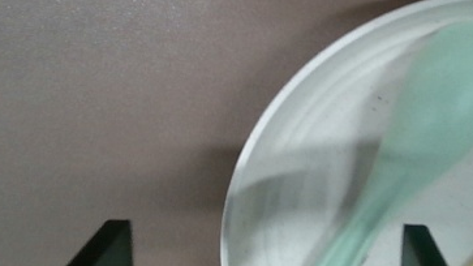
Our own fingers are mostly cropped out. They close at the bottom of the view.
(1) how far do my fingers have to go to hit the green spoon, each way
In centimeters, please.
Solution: right: 6.8, up: 5.5, forward: 2.5
